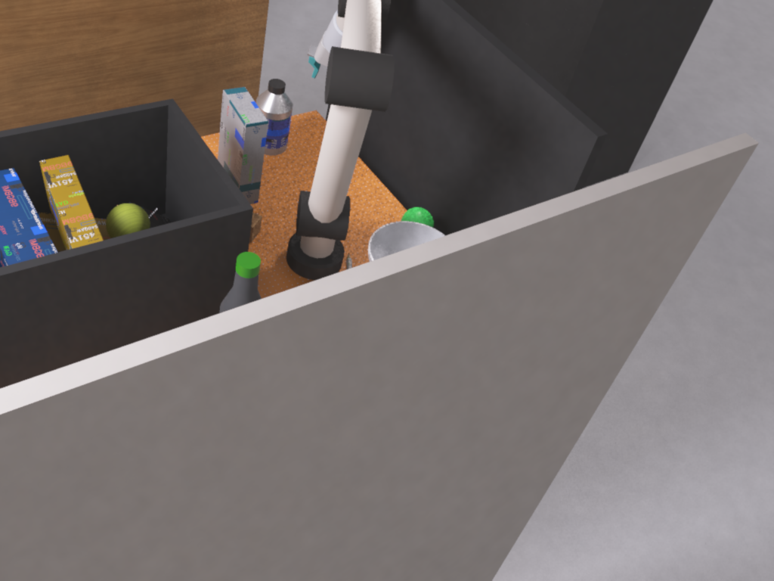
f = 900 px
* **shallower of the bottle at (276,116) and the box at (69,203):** The box.
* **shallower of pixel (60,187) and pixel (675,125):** Pixel (60,187).
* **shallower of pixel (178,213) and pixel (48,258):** Pixel (48,258).
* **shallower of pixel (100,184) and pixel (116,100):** Pixel (100,184).
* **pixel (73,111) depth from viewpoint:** 1.74 meters.
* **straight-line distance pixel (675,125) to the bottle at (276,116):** 2.42 meters.
